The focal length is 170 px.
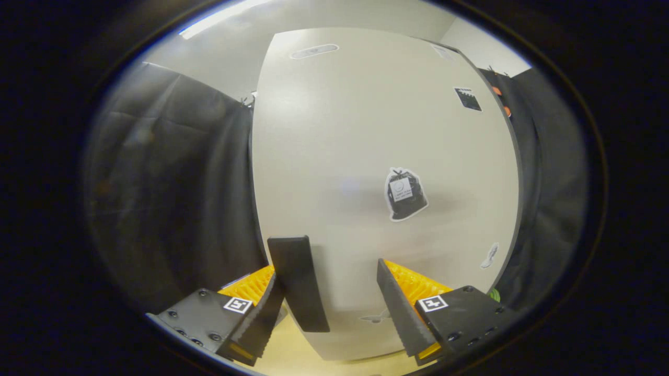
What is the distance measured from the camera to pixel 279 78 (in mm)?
164

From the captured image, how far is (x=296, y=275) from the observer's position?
0.12m

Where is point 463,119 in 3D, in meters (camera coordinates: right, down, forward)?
(0.165, -0.114, 0.161)

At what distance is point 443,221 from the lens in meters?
0.15

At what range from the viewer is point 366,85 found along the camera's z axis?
161mm

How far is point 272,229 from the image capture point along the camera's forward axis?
0.16 metres

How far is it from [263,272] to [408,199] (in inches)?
5.88

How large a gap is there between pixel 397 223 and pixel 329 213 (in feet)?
0.21

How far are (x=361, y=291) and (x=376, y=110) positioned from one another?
22.0 cm

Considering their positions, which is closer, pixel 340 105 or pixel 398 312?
pixel 398 312

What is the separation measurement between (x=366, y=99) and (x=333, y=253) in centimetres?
18.8

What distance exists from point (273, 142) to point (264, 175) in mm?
40

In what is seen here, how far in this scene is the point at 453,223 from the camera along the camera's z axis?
0.15 m

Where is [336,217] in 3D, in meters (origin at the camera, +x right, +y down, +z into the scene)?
(-0.003, 0.024, 0.156)

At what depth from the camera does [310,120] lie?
0.16m

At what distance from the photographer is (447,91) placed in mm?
163

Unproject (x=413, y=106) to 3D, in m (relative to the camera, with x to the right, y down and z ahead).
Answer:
(0.085, -0.118, 0.160)

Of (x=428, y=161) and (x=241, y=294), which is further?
(x=428, y=161)

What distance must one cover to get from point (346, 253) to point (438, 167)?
13.7 cm

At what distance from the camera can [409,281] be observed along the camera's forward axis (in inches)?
3.94
